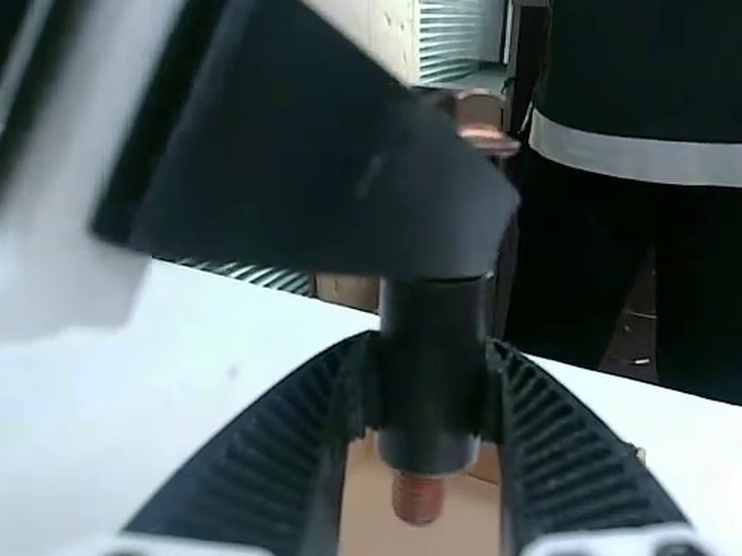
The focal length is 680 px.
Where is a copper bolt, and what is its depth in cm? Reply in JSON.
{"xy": [416, 496], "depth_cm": 13.9}
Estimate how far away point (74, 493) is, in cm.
36.4
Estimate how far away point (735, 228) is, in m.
0.688
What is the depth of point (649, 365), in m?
1.657
